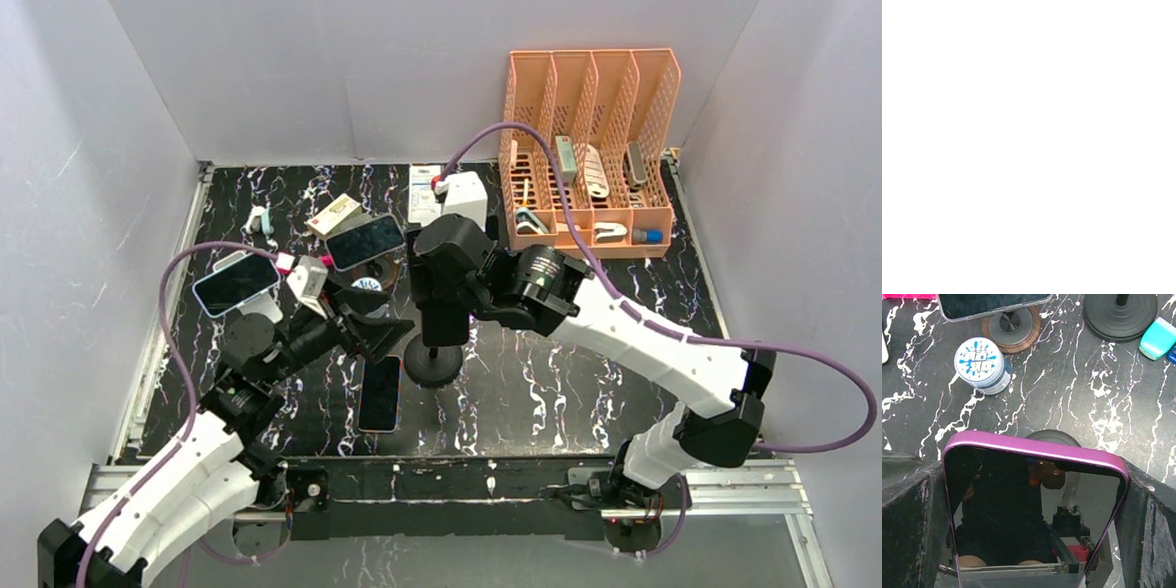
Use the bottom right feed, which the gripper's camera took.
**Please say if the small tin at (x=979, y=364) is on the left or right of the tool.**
left

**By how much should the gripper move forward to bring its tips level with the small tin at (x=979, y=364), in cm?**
23.5 cm

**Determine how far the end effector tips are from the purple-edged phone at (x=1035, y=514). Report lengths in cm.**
3.3 cm

